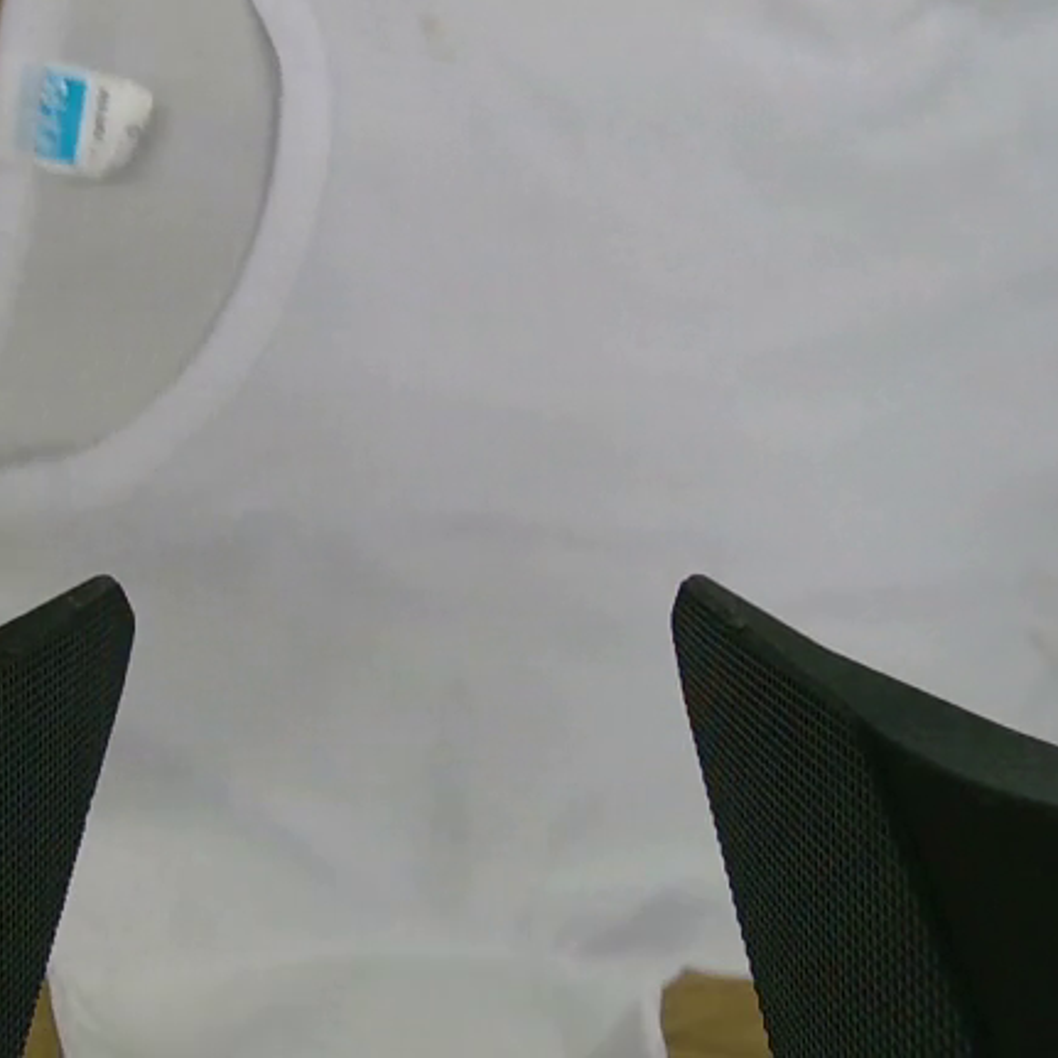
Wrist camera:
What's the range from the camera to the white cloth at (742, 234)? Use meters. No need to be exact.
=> 0.29 meters.
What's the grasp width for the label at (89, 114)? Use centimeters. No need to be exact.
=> 3 centimeters.
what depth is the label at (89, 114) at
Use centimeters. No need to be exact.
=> 24 centimeters.
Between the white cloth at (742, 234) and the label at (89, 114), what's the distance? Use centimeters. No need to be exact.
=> 19 centimeters.
